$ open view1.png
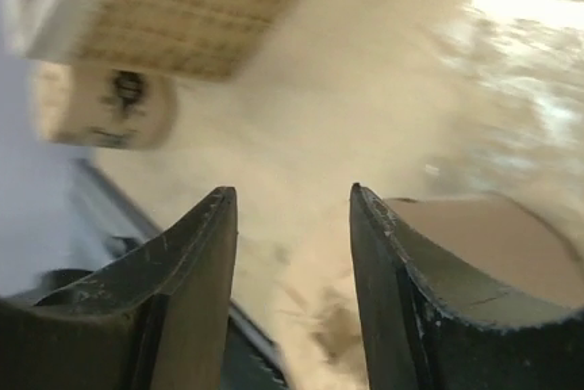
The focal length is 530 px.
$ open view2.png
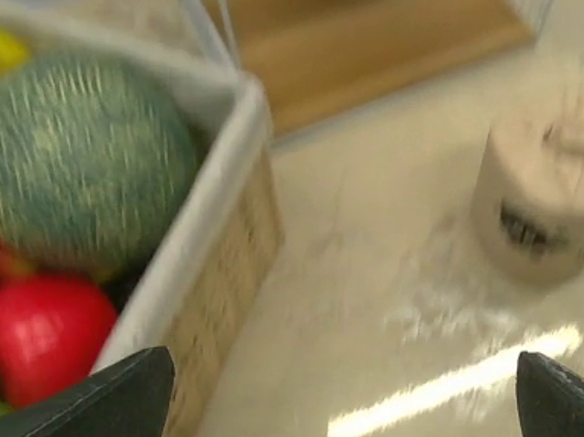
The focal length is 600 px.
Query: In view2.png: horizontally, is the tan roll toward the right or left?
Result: right
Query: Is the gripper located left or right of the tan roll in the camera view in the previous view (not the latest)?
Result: right
